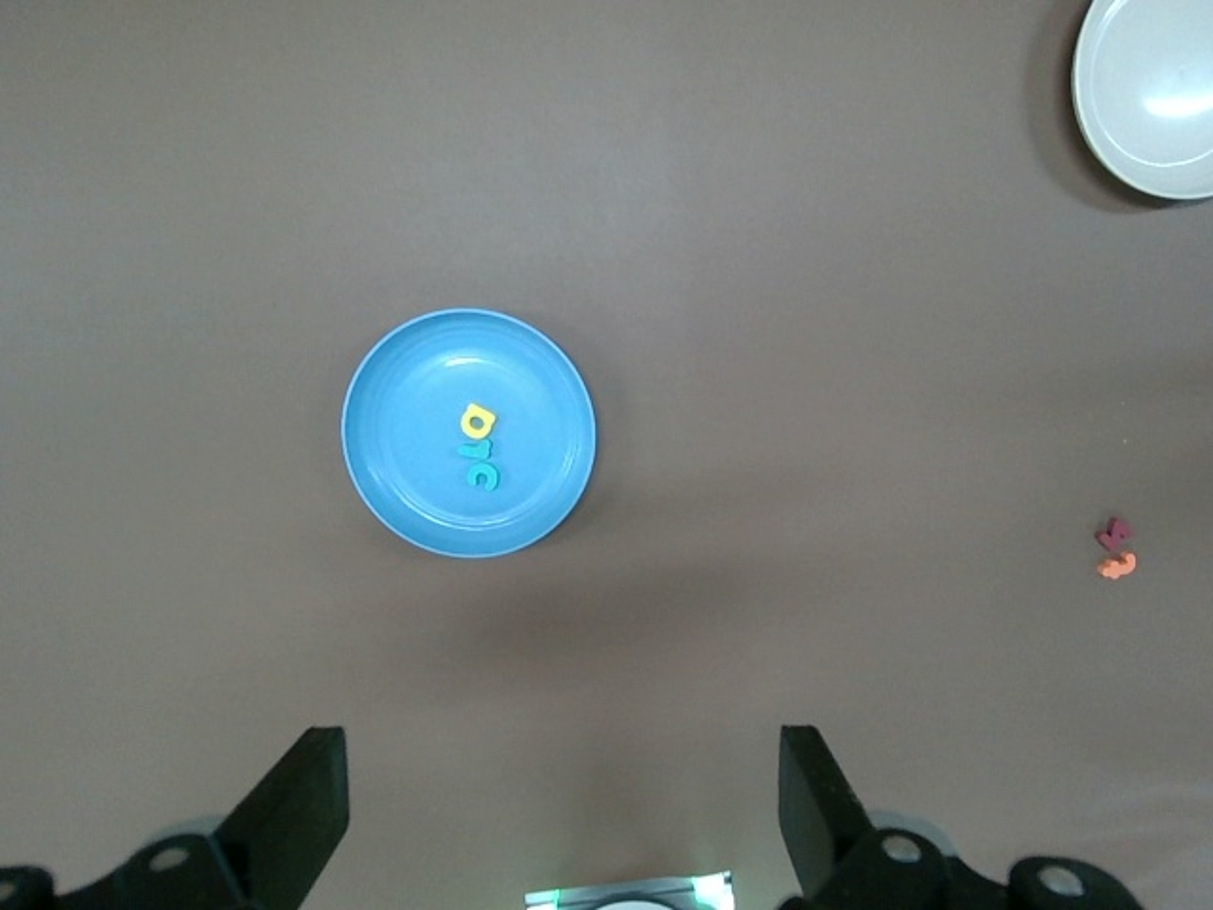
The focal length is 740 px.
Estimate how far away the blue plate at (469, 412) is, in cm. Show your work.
Actual span ≈ 19.6 cm
Edges: (343, 433), (594, 433)
Span in the image = 594 − 343 = 251 px
Distance = focal length × actual span / span in the image = 740 × 19.6 / 251 = 57.8 cm
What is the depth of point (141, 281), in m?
0.564
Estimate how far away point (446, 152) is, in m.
0.556
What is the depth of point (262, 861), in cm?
11.5
